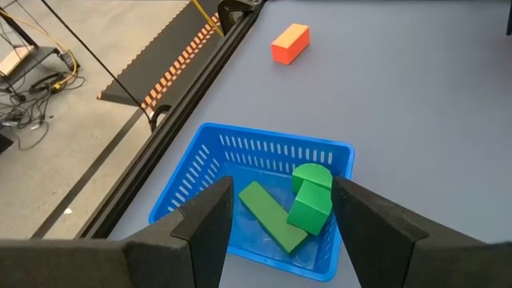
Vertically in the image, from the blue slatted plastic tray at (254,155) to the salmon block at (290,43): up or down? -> Up
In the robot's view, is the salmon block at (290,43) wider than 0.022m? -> Yes
